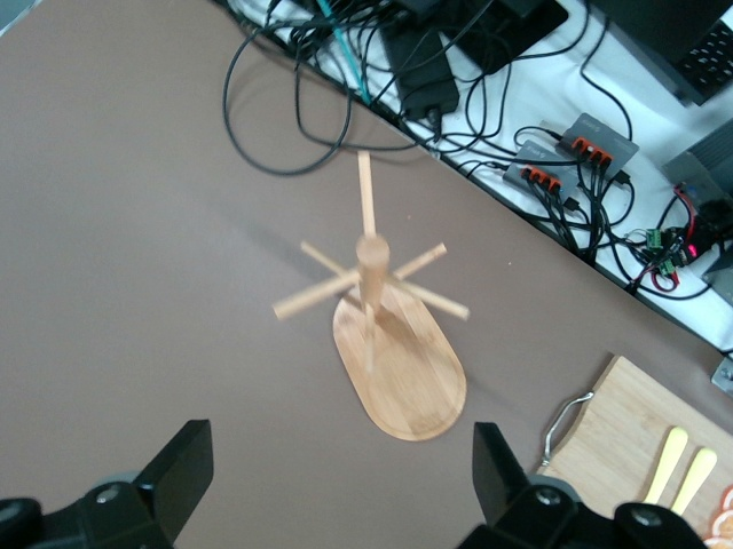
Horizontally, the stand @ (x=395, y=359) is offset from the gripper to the right.
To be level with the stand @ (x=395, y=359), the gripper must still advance 41.3 centimetres.
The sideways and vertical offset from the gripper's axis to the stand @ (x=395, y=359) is 4.3 centimetres right and 7.9 centimetres down.
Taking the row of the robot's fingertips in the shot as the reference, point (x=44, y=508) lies below it.
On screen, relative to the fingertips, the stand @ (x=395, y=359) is higher.
